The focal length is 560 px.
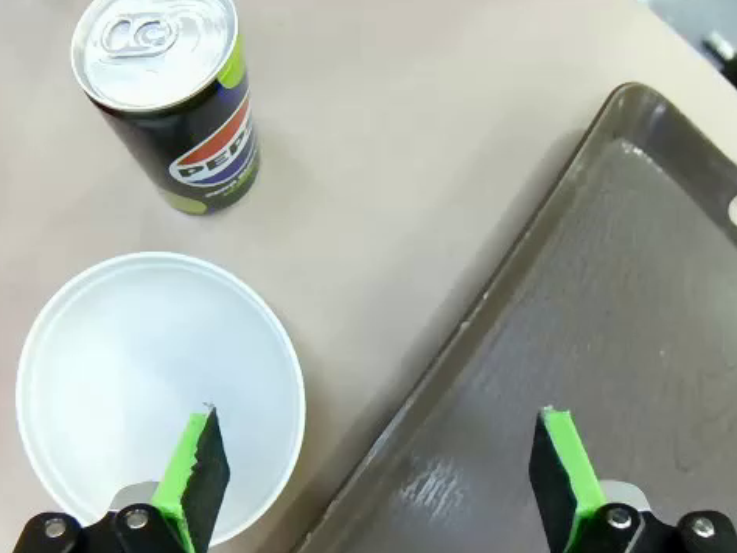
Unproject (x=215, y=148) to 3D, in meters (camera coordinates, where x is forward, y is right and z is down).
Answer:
(0.185, -0.052, -0.044)

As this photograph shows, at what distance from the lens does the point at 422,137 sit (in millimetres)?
272

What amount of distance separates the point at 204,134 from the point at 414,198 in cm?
12.1

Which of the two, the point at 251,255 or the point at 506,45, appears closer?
the point at 251,255

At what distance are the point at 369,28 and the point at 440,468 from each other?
223 mm

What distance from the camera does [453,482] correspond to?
0.244 meters

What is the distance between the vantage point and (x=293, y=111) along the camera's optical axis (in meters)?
0.266

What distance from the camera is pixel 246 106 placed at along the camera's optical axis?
0.616 feet

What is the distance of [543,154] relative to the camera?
28.0 centimetres

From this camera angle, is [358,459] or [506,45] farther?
[506,45]

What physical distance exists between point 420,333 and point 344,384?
42 mm

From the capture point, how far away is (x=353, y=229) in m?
0.261

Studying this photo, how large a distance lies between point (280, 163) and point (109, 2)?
0.126 meters

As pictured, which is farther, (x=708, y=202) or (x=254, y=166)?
(x=708, y=202)

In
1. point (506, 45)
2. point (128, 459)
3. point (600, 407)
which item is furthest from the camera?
point (506, 45)

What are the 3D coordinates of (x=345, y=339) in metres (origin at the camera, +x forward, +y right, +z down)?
(0.253, -0.010, 0.028)

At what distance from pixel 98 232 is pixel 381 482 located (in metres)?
0.174

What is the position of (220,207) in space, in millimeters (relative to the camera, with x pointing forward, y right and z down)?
(245, -66, -31)

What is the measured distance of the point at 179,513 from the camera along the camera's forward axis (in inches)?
3.70

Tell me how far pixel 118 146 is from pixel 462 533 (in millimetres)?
246

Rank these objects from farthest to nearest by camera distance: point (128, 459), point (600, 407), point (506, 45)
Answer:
point (506, 45), point (600, 407), point (128, 459)

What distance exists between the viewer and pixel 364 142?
26.8 centimetres

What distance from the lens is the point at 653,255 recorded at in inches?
10.88
